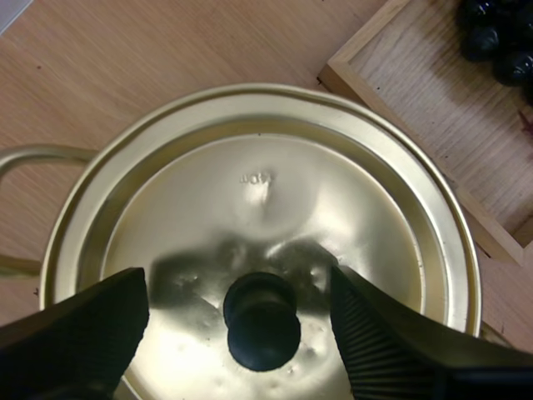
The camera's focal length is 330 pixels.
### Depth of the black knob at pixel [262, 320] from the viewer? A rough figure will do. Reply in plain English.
Seen from the camera, the black knob at pixel [262, 320] lies at a depth of 10 cm.

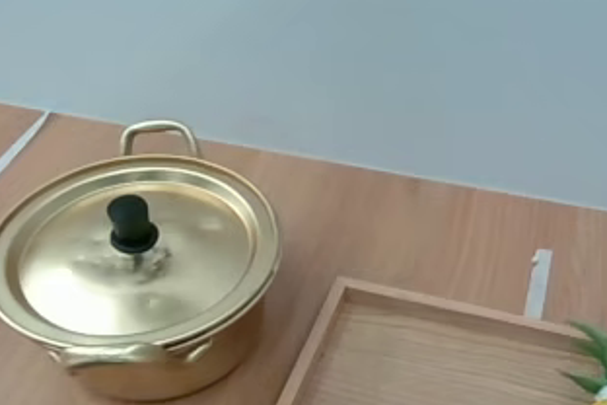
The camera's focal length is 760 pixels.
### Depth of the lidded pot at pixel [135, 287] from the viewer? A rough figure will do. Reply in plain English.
Seen from the camera, the lidded pot at pixel [135, 287] lies at a depth of 43 cm.

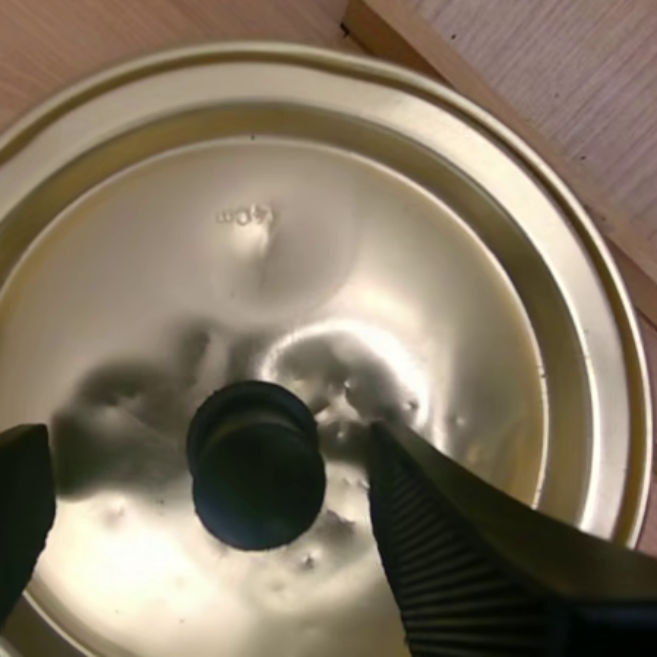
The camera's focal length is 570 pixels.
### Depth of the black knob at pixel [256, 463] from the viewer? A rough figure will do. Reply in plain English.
Seen from the camera, the black knob at pixel [256, 463] lies at a depth of 11 cm.

